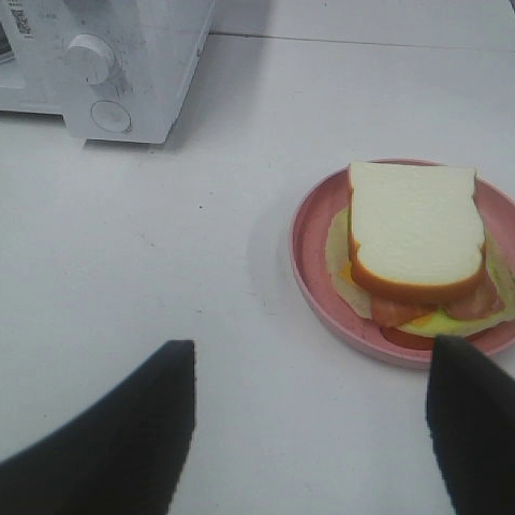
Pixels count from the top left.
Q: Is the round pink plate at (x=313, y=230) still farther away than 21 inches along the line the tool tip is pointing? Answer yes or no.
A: no
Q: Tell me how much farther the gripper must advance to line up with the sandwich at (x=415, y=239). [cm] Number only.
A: 27.1
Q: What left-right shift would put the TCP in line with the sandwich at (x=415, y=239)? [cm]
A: right by 8.3
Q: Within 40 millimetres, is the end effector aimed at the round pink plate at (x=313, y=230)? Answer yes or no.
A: no
